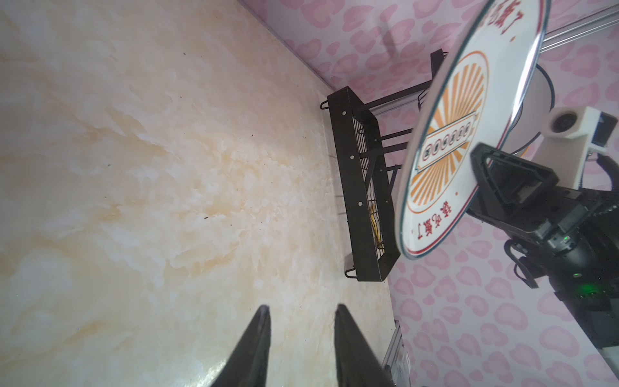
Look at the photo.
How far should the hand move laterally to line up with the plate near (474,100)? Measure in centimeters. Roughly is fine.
right: 15
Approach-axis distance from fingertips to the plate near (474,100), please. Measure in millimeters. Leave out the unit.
131
